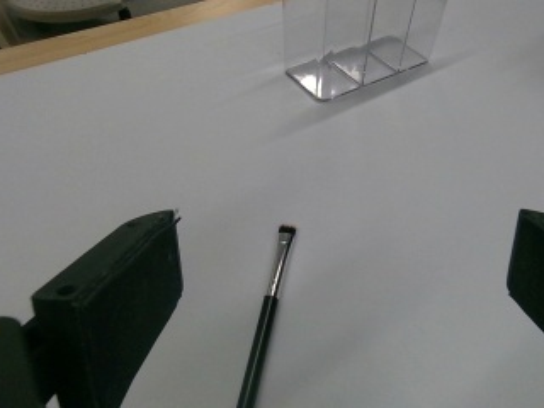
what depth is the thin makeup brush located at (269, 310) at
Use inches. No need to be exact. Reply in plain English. The thin makeup brush located at (269, 310) appears at a camera distance of 7 inches.
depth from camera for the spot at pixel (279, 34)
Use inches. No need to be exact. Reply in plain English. Relative to the camera, the spot at pixel (279, 34) sits at a depth of 15 inches.
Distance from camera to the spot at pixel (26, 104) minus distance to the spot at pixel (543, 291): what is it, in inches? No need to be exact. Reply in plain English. The depth gap between the spot at pixel (543, 291) and the farther spot at pixel (26, 104) is 9 inches.
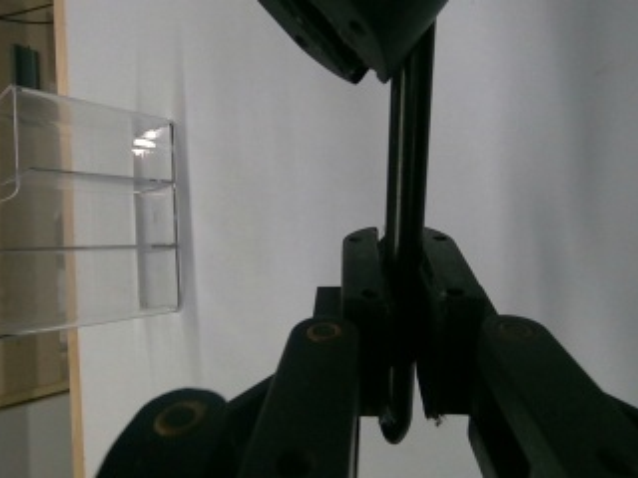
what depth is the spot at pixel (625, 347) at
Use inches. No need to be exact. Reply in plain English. The spot at pixel (625, 347) appears at a camera distance of 5 inches.
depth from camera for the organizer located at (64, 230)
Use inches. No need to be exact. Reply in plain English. Relative to the camera, the organizer located at (64, 230) sits at a depth of 9 inches.
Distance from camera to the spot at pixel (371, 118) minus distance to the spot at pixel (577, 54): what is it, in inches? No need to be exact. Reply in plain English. The depth gap between the spot at pixel (577, 54) and the farther spot at pixel (371, 118) is 2 inches.
